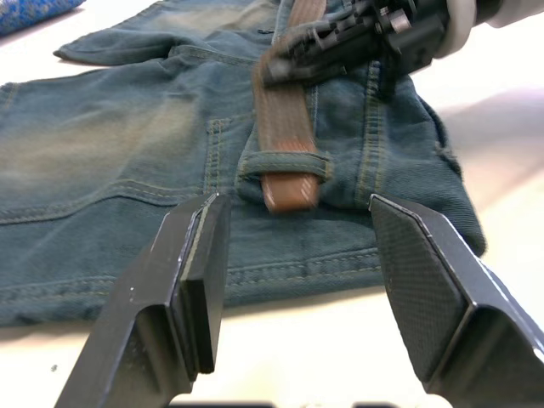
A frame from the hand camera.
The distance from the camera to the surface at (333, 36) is twenty centimetres.
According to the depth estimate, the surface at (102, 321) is five centimetres from the camera.
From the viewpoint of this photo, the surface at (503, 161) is twenty centimetres away.
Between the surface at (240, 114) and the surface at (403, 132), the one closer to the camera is the surface at (403, 132).
